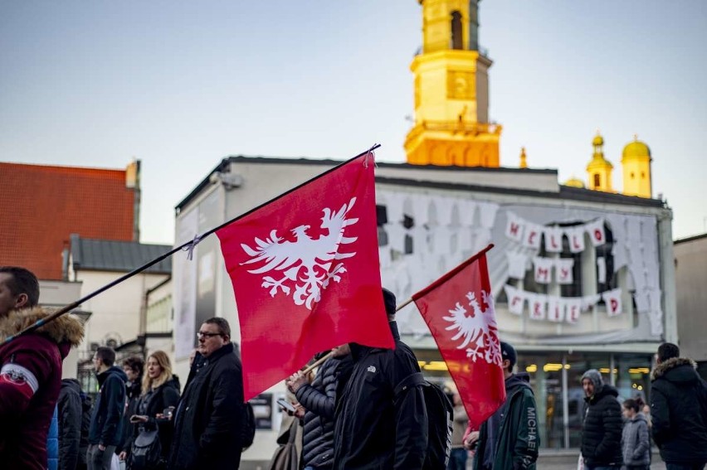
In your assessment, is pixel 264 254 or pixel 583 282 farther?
pixel 583 282

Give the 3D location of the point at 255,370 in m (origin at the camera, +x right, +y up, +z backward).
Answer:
(-0.59, -0.81, -6.27)

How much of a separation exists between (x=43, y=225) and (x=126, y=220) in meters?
5.90

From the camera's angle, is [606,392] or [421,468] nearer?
[421,468]

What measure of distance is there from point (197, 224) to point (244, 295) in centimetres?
2947

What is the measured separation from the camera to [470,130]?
261ft

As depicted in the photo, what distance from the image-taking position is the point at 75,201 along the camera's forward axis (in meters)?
76.0

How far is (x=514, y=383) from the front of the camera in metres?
9.12

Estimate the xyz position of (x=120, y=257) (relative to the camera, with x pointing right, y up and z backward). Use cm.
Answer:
(-1404, -135, -6288)

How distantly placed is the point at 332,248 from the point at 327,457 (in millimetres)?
2520

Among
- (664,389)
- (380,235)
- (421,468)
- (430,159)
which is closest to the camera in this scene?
(421,468)

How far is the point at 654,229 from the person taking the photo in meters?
37.1

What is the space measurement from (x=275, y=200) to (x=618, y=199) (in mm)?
32134

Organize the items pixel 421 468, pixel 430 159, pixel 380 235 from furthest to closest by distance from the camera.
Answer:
pixel 430 159
pixel 380 235
pixel 421 468

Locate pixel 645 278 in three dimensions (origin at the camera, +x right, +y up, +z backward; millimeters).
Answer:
(10250, -1516, -36625)

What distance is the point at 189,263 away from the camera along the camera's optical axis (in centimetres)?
3672

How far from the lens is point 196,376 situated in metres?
8.66

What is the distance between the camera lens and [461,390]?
27.5 feet

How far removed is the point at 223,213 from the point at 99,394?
20.5 m

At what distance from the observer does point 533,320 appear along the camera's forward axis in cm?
3475

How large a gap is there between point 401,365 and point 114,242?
6049 centimetres

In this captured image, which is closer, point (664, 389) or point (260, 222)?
point (260, 222)

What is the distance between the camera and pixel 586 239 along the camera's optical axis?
1422 inches
